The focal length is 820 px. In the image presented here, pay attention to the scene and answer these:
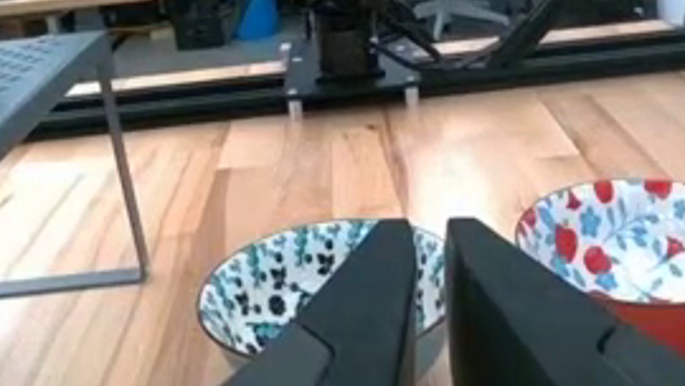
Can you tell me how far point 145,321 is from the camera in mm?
472

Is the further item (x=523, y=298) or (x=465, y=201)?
(x=465, y=201)

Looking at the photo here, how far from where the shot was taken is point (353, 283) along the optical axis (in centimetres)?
8.5

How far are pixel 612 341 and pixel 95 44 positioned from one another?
406mm

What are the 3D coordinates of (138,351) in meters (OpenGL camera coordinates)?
(-0.108, -0.083, -0.447)

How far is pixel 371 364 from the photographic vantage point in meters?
0.07

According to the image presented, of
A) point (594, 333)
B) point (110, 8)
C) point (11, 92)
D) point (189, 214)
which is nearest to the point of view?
point (594, 333)

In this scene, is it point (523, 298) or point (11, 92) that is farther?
point (11, 92)

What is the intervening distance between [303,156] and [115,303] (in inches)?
8.70

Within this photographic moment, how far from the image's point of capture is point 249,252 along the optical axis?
41.0cm

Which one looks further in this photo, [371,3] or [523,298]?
[371,3]

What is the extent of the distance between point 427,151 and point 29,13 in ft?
5.13

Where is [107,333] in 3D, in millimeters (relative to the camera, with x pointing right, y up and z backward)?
(-130, -77, -466)

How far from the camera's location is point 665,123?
24.97 inches

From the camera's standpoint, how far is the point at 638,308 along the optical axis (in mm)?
339

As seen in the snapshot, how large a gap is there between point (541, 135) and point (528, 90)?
0.378ft

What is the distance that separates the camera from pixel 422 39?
782mm

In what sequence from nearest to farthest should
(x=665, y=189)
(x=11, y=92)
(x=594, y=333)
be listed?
(x=594, y=333) < (x=11, y=92) < (x=665, y=189)

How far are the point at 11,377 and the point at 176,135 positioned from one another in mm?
340

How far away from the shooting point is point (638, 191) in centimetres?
43.0

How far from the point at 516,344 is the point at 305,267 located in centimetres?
33.9

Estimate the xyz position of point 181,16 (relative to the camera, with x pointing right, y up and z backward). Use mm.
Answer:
(-430, 473, -2171)

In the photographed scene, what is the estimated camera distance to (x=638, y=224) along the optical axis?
1.413ft
